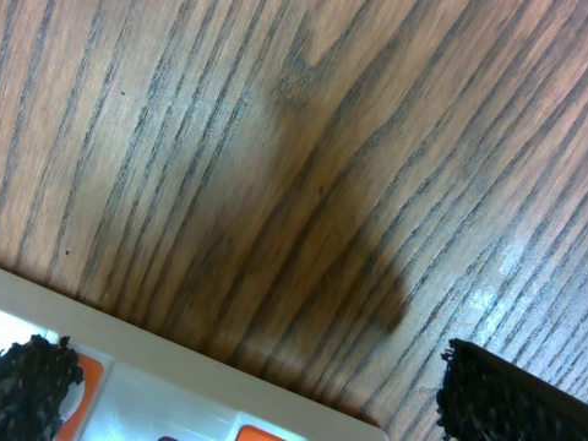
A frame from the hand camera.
(1) What is the depth value of the spot at pixel (137, 63) (centimetres)? Tell me briefly.
Solution: Looks like 10.0 cm.
(2) Taking depth into account, what's the distance between the spot at pixel (455, 305) and the spot at pixel (80, 67) (centimetres)? Tell me briefly.
Solution: About 12.2 cm.
(3) Compute the depth of the spot at pixel (1, 156) in camera coordinates. Give it in centimetres. Tell me briefly.
Solution: Looks like 10.5 cm.
(4) Can you measure the spot at pixel (217, 109) to the spot at pixel (1, 156) (centimetres)? Tell me briefly.
Solution: It comes to 6.3 cm.
